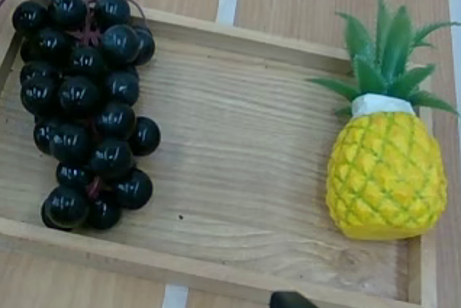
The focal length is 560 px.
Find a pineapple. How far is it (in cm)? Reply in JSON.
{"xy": [386, 179], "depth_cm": 26.3}
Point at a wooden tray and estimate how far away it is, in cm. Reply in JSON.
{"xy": [235, 224], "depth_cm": 30.7}
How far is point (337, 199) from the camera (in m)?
0.281
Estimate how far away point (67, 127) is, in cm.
27.0
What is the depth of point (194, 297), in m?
0.296
